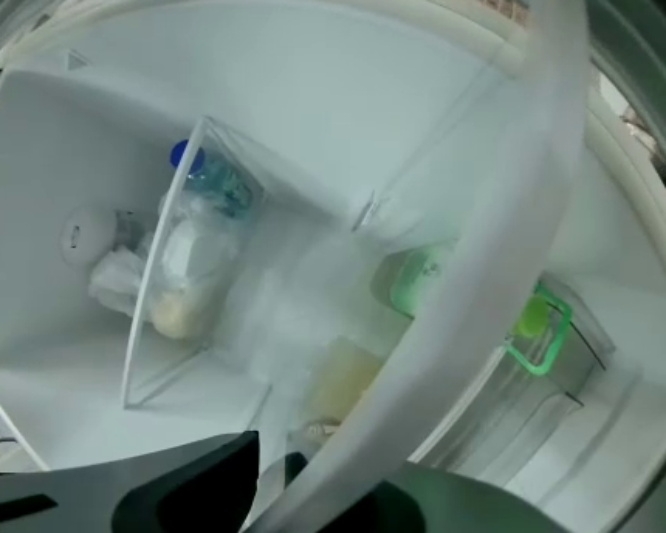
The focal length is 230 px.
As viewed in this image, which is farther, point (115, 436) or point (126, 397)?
point (126, 397)

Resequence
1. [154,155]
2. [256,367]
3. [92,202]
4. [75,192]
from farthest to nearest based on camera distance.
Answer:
[256,367] > [154,155] > [92,202] > [75,192]

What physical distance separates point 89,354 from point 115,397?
12.0cm

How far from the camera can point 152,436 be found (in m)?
0.21

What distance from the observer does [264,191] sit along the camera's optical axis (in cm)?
44.7

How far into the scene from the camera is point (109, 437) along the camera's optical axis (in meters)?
0.16

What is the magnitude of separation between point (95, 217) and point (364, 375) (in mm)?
473

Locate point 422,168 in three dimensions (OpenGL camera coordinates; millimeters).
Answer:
(63, 69, -166)

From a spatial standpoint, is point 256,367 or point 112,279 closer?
point 112,279

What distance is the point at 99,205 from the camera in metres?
0.27

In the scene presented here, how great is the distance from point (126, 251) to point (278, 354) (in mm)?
377

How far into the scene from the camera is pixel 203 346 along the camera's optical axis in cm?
47.5

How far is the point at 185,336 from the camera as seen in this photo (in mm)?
364

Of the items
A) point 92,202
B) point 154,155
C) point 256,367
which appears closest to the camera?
point 92,202

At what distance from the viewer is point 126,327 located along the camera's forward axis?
38.1 cm

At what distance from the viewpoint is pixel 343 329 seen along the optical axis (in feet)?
1.62

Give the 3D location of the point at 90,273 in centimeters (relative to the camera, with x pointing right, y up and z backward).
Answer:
(-41.3, 0.9, -27.5)

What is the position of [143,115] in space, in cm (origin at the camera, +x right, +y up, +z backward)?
(-20.8, 19.5, -20.6)

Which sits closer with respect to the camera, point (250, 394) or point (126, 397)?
point (126, 397)

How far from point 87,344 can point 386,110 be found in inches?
21.62

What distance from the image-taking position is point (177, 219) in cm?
27.5

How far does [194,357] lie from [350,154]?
1.608ft

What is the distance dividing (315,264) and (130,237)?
37.3cm
